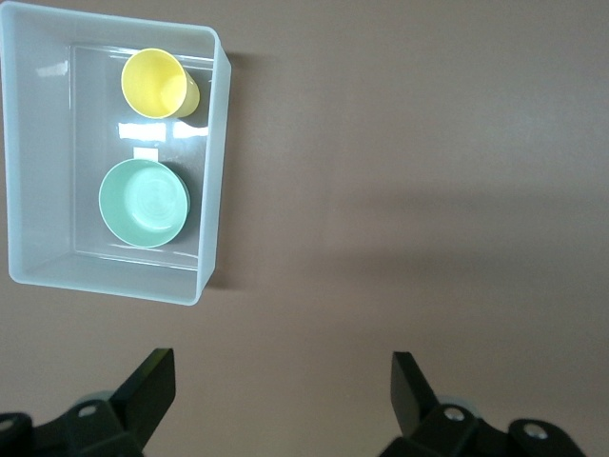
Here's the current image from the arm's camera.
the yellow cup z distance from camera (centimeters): 48.0
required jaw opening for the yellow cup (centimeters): 8.8
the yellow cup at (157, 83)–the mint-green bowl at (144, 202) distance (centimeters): 16.5
